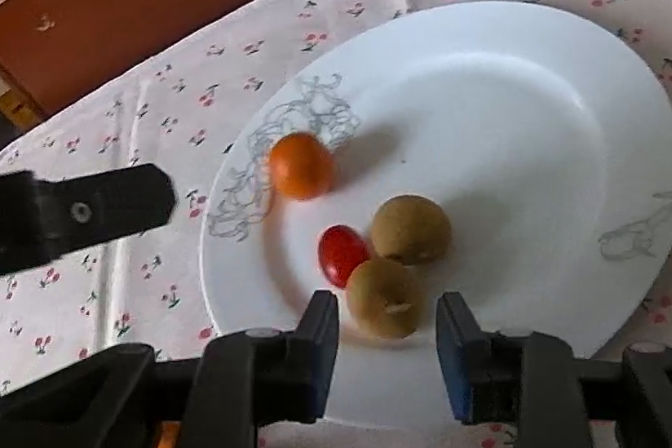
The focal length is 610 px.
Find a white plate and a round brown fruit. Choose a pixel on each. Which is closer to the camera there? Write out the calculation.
White plate: pixel (522, 117), depth ~ 25.3 cm
Round brown fruit: pixel (409, 228), depth ~ 21.4 cm
Compare the depths: 21.4 < 25.3
Closer: round brown fruit
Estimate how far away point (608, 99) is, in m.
0.233
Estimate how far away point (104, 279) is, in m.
0.299
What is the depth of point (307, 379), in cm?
9.5
